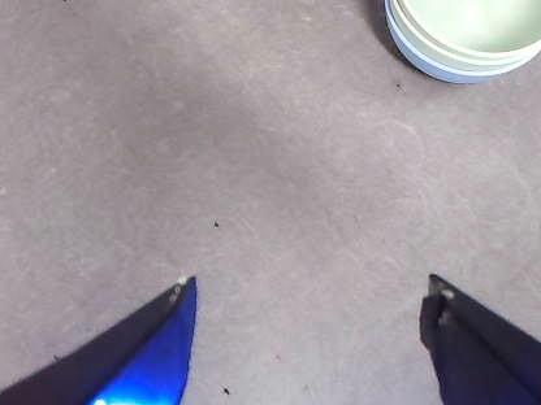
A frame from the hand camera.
<question>Camera-to-spot at 102,178 range?</question>
<answer>47.8 cm.</answer>
<question>Say how far the spot at 338,127 is from the spot at 79,47.</question>
<answer>22.9 cm.</answer>
<question>Range to the spot at 338,127?</question>
<answer>48.5 cm.</answer>
